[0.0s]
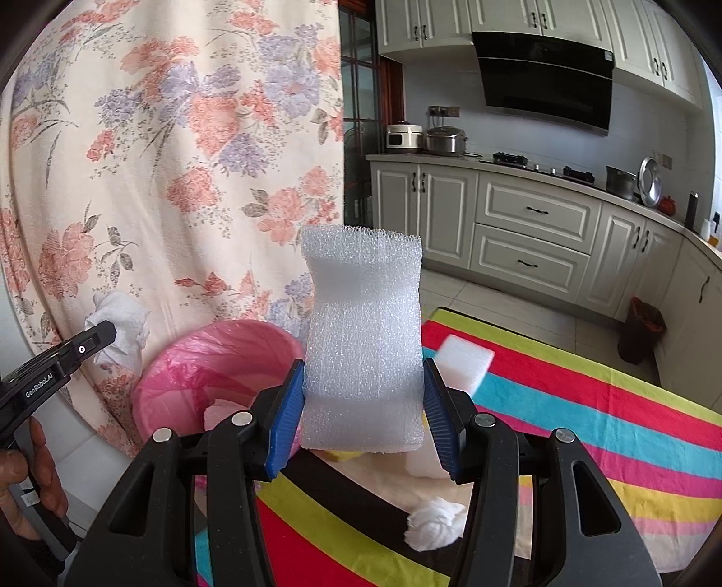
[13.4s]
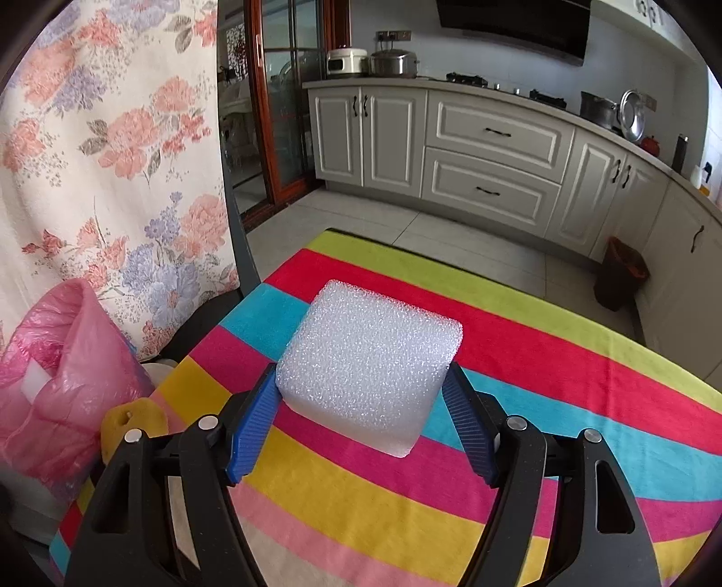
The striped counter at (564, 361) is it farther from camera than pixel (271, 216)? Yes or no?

no

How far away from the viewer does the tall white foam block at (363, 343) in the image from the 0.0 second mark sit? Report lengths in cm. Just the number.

11

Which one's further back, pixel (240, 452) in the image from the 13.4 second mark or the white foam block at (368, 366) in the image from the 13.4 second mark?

white foam block at (368, 366) in the image from the 13.4 second mark

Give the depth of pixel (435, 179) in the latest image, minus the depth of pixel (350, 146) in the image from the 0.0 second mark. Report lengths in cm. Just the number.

-49

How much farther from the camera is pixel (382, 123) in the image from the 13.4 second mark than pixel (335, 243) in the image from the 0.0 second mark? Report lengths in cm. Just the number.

119

